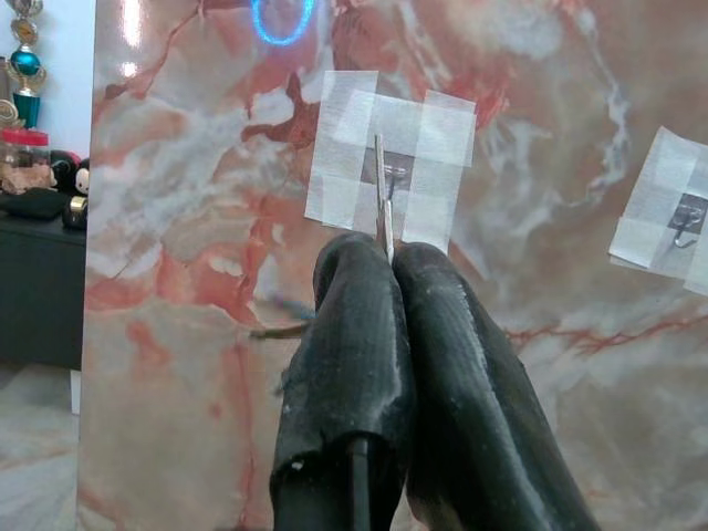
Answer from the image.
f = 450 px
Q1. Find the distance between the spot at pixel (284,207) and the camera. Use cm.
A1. About 30.7 centimeters.

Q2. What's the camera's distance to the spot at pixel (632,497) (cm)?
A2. Maybe 37.7 centimeters.

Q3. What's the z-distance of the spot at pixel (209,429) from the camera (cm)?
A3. 35.4 centimeters from the camera.

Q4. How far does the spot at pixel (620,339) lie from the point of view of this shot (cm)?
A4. Estimated at 33.8 centimeters.

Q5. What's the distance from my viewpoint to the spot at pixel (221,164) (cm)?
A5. Close to 29.9 centimeters.

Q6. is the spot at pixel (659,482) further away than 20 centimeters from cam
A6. yep

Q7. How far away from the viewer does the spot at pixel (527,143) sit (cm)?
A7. It's 29.8 centimeters away.

